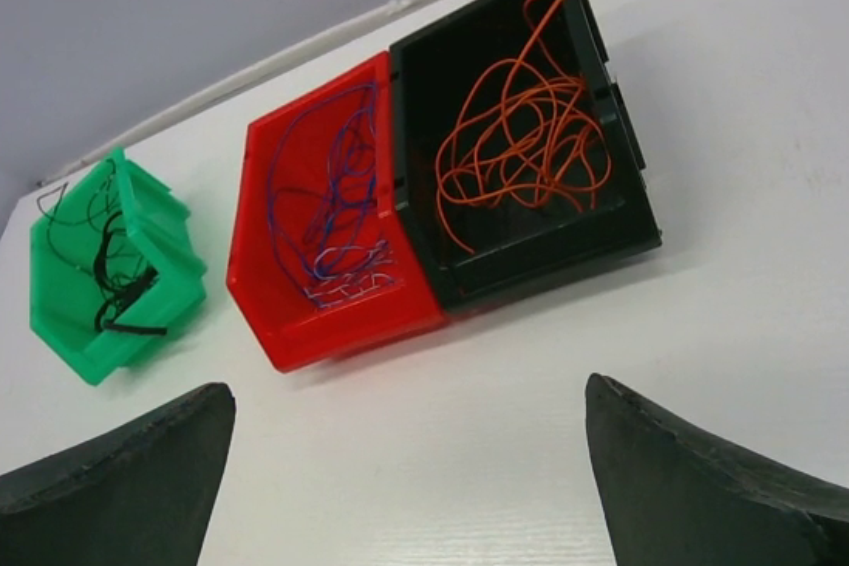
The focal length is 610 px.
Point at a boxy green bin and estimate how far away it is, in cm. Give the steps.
Position in the image: (110, 218)
Edges: (32, 329), (187, 211)
Apparent size = sqrt((187 - 32)**2 + (329 - 211)**2) = 195 px
Real size ~ 16.6 cm
Depth = focal length * real size / apparent size = 610 * 16.6 / 195 = 51.9 cm
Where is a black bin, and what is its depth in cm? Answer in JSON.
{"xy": [529, 249], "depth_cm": 31.5}
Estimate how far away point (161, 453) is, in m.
0.11
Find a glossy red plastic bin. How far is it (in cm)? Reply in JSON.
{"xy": [299, 333], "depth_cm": 36.8}
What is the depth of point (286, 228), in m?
0.42
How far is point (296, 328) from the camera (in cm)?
36.6
